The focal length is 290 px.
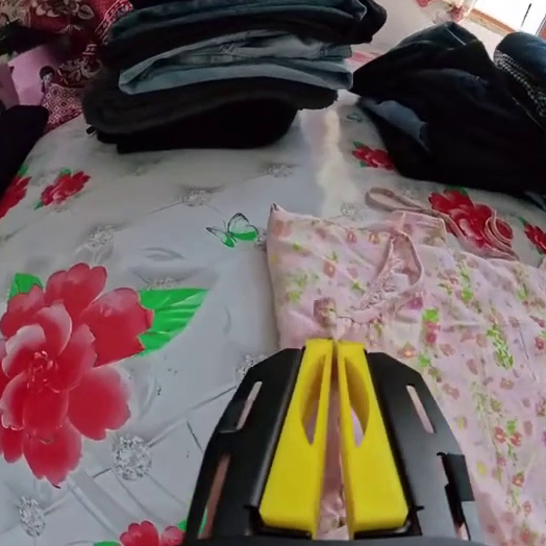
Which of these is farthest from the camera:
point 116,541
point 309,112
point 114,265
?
point 309,112

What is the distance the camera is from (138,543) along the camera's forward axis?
0.148m

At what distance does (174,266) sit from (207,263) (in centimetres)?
3.5

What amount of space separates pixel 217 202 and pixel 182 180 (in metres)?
0.076

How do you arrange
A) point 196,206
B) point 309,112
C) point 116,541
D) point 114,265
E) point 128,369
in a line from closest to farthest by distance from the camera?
1. point 116,541
2. point 128,369
3. point 114,265
4. point 196,206
5. point 309,112

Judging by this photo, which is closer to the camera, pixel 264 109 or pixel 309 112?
pixel 264 109

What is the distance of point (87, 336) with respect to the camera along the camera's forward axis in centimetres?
25.6

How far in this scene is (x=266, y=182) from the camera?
1.335 ft

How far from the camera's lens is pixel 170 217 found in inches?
14.01

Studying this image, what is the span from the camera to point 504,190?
0.458 metres

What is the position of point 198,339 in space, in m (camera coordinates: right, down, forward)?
(-0.067, 0.055, 0.256)

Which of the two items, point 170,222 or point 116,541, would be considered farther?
point 170,222

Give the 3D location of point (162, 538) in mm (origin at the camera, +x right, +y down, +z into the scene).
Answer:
(-96, 182, 152)

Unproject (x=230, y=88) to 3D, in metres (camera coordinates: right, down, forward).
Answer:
(-0.069, -0.257, 0.380)

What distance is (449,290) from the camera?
27.3 cm

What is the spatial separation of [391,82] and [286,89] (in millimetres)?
282

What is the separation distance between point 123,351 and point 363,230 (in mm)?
271

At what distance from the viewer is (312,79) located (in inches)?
15.14

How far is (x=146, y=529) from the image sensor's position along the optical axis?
155 mm

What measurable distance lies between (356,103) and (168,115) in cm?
47.9

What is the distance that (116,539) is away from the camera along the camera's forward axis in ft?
0.486

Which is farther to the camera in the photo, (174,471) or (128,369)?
(128,369)

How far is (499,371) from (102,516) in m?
0.390
